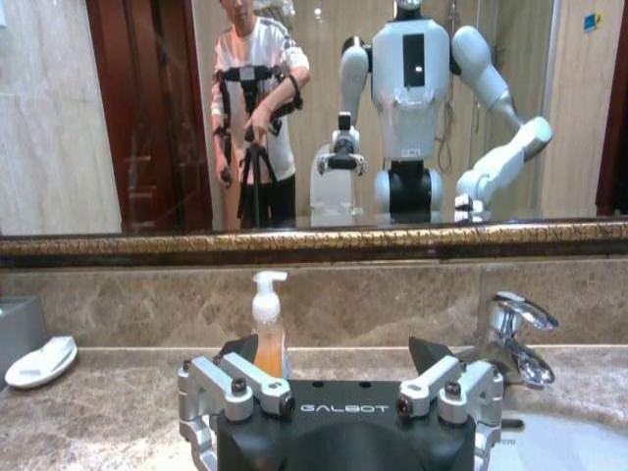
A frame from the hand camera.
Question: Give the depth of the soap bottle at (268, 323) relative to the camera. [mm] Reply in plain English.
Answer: In camera coordinates, the soap bottle at (268, 323) has a depth of 430 mm.

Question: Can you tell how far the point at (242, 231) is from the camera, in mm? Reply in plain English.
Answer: The camera is separated from the point at (242, 231) by 528 mm.

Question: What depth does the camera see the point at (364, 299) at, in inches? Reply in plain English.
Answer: From the lens, the point at (364, 299) is about 21 in away.

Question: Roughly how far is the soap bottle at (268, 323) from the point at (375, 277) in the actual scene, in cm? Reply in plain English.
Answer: The soap bottle at (268, 323) and the point at (375, 277) sit about 19 cm from each other.

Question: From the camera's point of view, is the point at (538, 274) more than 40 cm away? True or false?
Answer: true

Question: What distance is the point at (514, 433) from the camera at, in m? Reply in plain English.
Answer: The point at (514, 433) sits 0.42 m from the camera.

